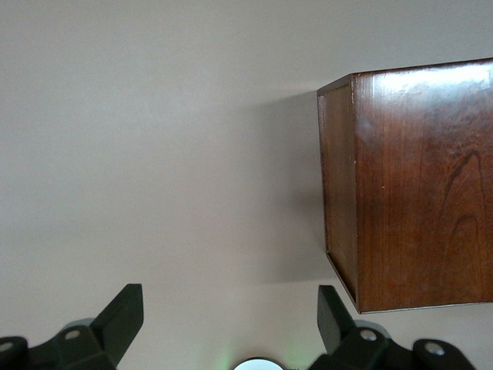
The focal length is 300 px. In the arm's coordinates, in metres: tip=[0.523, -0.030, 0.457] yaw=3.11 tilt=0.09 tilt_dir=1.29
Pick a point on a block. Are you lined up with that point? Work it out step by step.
Block: at (406, 132)
Spot straight below the gripper: (249, 178)
Gap right in the image ≈ 0.212 m
Gap up in the image ≈ 0.090 m
Image right, in the arm's axes = (cos(yaw), sin(yaw)) = (cos(3.11), sin(3.11)) = (-1.000, 0.032)
Image up, in the arm's axes = (-sin(yaw), cos(yaw)) = (-0.032, -1.000)
Move = gap right · image right + gap up · image up = 0.212 · (-1.000, 0.032) + 0.090 · (-0.032, -1.000) = (-0.215, -0.083) m
Goal = tip + move = (0.523, -0.030) + (-0.215, -0.083) = (0.308, -0.113) m
Length of the move = √((-0.215)² + (-0.083)²) = 0.230 m
Lined up (within 0.02 m)? 0.230 ≥ 0.02, so no
